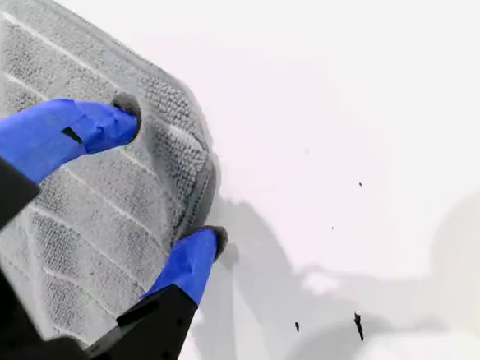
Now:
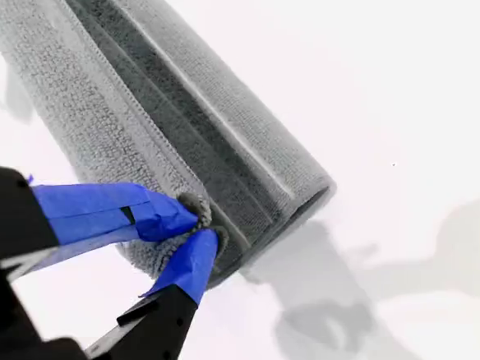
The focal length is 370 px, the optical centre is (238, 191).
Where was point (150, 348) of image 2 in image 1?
on the gripper
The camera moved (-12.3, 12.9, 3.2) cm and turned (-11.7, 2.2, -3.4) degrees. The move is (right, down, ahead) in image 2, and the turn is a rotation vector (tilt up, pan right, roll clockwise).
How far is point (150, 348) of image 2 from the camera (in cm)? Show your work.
Match in image 1: it moves with the camera, so can't triangulate
Depth by eye ≈ 8.8 cm
